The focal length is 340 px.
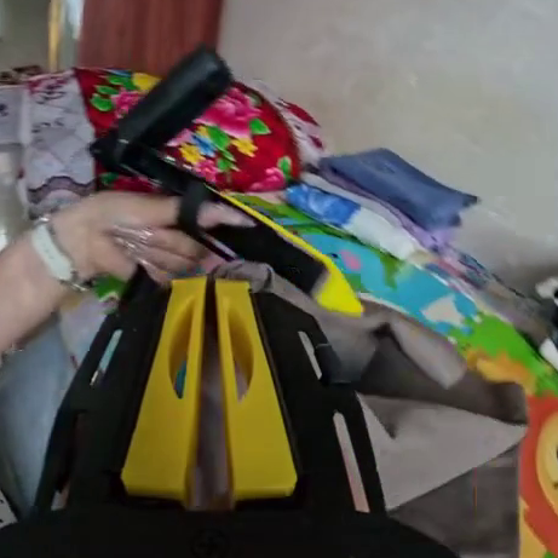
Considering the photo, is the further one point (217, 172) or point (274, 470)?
point (217, 172)

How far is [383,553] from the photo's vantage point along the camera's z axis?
0.046 m

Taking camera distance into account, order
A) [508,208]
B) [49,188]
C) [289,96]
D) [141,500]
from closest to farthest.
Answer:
[141,500]
[49,188]
[508,208]
[289,96]

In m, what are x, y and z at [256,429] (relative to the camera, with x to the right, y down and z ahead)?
(-0.004, 0.032, 0.069)

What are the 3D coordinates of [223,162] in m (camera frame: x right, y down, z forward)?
(-0.139, -0.304, 0.856)

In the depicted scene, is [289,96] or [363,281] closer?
[363,281]

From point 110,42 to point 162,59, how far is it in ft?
0.788

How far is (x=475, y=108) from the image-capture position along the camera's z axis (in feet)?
2.632

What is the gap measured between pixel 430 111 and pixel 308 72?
1.618ft

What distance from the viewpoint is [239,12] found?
125.9 centimetres

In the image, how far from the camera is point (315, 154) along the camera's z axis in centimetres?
106.8

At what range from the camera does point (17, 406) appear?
1.170ft

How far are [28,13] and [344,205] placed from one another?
4.424m

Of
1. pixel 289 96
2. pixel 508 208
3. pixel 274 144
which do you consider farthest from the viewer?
pixel 289 96

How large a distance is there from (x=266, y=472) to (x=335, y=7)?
1356 millimetres

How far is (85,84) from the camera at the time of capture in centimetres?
74.0

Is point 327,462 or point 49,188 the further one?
point 49,188

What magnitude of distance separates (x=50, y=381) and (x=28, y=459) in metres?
0.116

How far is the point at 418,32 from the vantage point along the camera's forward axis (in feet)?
2.743

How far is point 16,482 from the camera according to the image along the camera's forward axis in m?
0.288

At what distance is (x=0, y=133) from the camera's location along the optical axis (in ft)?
9.214

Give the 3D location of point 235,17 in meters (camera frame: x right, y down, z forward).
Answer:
(-0.144, -1.177, 1.279)

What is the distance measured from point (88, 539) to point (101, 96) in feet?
3.167
